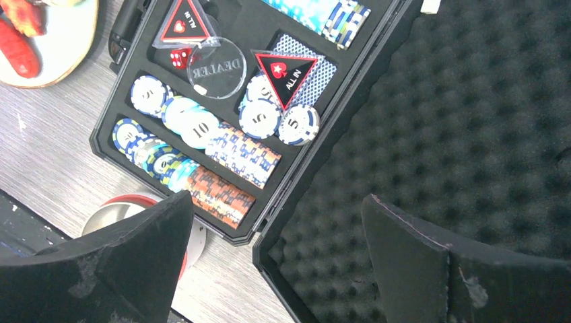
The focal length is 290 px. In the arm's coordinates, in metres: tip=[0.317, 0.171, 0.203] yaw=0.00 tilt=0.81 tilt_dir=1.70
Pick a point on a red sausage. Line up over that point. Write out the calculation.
Red sausage: at (17, 50)
Where the gripper would land: (297, 174)
Error right in the image ≈ -0.331 m
Error up in the image ≈ 0.141 m
Image right, in the arm's axes = (cos(yaw), sin(yaw)) = (cos(0.00), sin(0.00)) = (1.000, 0.000)
Image up, in the arm's axes = (-sin(yaw), cos(yaw)) = (0.000, 1.000)
Move = error right · image right + error up · image up = -0.331 · (1.000, 0.000) + 0.141 · (0.000, 1.000) = (-0.331, 0.141) m
New position = tip + move = (0.317, 0.171) + (-0.331, 0.141) = (-0.014, 0.312) m
Length of the move = √((-0.331)² + 0.141²) = 0.360 m
Lined up before the move (within 0.02 m)? 0.360 ≥ 0.02, so no
